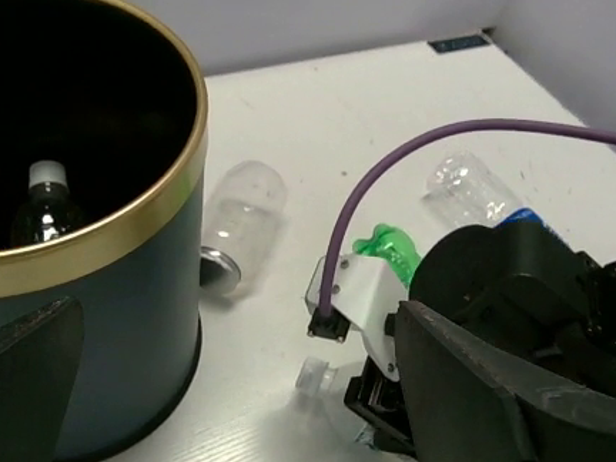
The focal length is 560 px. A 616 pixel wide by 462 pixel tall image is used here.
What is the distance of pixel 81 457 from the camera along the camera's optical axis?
1.329ft

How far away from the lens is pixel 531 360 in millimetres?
279

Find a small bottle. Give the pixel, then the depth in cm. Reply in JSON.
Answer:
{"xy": [42, 200], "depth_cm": 42.8}

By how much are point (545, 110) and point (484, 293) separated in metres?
0.660

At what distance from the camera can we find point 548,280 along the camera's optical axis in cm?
25.5

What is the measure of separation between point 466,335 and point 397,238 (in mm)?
441

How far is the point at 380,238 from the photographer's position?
0.552m

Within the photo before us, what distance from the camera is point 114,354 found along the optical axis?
0.316 metres

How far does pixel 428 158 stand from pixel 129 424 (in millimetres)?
484

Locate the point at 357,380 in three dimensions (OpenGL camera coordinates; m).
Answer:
(0.032, -0.098, -0.368)

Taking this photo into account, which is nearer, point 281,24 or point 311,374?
point 311,374

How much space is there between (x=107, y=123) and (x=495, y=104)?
0.589 metres

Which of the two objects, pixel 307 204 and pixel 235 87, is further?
pixel 235 87

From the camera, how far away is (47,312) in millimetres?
124

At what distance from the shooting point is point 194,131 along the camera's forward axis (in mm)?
286

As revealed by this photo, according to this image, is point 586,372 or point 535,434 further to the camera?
point 586,372

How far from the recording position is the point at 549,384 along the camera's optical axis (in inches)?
3.65

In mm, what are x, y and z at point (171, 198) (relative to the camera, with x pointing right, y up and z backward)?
(-68, 16, -273)
